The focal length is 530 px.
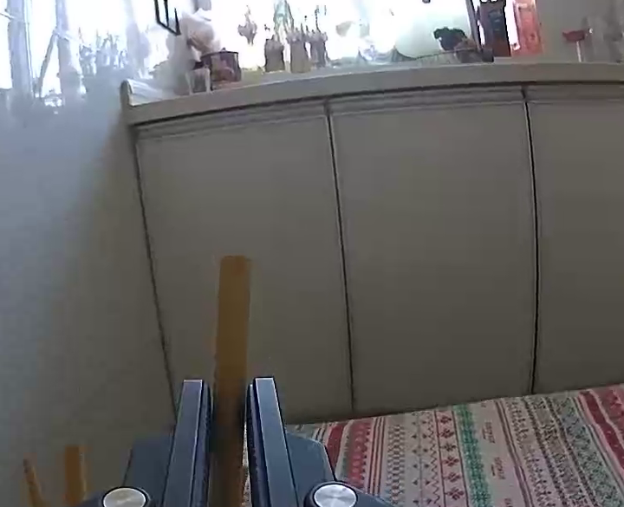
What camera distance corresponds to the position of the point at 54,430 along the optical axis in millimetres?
665

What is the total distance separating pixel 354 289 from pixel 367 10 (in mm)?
989

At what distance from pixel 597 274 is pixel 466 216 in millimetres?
328

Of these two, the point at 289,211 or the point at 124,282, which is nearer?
the point at 124,282

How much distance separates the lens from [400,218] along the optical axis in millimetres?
1033

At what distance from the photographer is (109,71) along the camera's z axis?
0.952 meters

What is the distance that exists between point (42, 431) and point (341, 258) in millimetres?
643

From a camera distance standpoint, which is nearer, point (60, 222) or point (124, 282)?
point (60, 222)

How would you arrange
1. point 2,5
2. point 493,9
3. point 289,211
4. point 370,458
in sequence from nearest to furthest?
point 370,458, point 2,5, point 289,211, point 493,9

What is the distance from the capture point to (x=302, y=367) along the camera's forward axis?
1.103m

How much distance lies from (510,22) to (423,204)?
2.901ft

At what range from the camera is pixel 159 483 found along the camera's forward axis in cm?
8.3

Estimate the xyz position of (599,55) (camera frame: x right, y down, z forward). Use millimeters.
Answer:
(885, -582, 1358)

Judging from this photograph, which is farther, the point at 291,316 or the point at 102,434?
the point at 291,316

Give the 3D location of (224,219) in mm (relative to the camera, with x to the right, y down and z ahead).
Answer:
(-176, -68, 1060)

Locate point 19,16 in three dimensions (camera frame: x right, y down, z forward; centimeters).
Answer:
(-41.6, -35.6, 64.0)

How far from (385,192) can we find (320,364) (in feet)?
1.233

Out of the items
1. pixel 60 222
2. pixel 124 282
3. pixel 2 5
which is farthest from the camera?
pixel 124 282

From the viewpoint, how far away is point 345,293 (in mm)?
1068

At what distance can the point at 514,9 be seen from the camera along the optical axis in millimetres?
1478

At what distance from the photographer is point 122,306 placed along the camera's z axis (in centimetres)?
93.8

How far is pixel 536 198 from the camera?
1.006 m

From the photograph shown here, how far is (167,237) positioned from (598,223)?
90.8 centimetres
